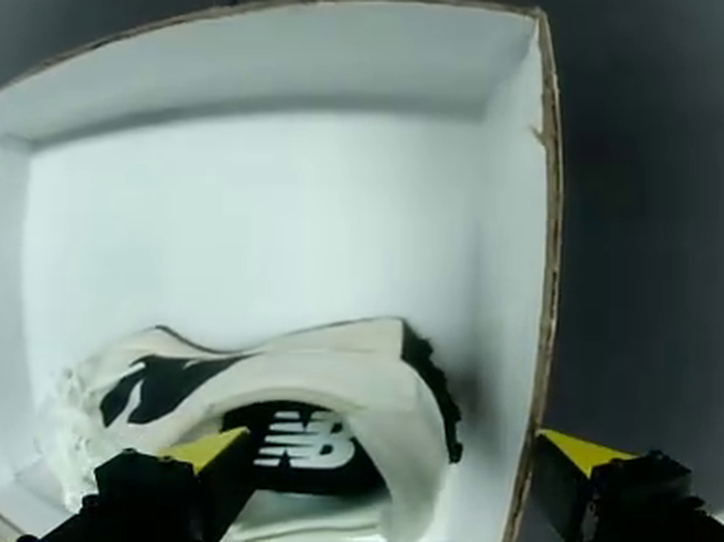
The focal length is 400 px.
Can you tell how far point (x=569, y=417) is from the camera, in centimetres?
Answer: 21.5
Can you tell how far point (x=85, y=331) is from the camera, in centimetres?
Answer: 24.6
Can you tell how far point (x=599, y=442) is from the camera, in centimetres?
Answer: 21.3
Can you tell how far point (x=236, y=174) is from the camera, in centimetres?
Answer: 23.3
